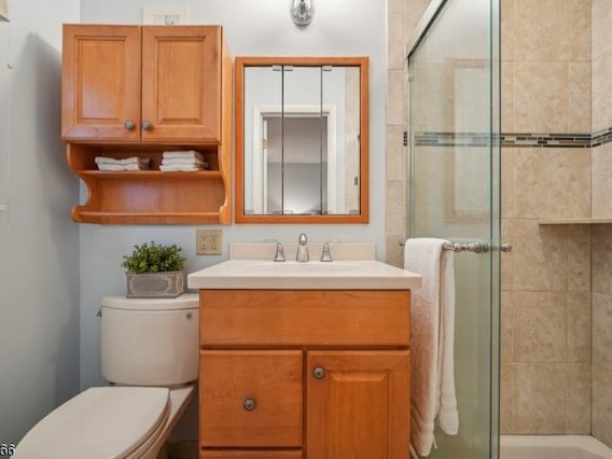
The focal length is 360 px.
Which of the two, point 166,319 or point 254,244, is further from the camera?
point 254,244

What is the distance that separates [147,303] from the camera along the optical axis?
4.62 ft

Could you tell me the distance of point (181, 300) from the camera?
1.45 metres

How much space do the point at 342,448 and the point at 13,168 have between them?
59.1 inches

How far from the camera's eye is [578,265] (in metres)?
1.66

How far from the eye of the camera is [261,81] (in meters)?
1.68

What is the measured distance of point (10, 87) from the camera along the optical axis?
1313mm

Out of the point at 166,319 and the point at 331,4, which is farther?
the point at 331,4

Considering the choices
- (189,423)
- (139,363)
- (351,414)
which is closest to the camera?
(351,414)

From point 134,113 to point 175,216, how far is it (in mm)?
447

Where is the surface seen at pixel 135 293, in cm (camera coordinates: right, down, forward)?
(-71, 26, 148)

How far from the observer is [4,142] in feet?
4.19

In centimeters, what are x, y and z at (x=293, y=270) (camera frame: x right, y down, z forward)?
(-5, 17, 146)

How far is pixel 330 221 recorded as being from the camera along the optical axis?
5.54 feet

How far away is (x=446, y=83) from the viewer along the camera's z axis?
4.02ft

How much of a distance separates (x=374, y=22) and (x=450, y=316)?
53.8 inches

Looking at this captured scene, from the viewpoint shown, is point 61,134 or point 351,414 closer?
point 351,414

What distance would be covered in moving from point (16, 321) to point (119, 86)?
983 millimetres

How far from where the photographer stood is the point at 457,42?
1139 millimetres

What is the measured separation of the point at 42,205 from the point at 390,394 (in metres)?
1.52

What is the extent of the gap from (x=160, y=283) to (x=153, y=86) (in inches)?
31.7

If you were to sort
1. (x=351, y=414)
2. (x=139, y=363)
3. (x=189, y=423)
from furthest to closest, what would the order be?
1. (x=189, y=423)
2. (x=139, y=363)
3. (x=351, y=414)

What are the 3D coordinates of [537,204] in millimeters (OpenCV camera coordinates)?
(1053, -115, 1662)
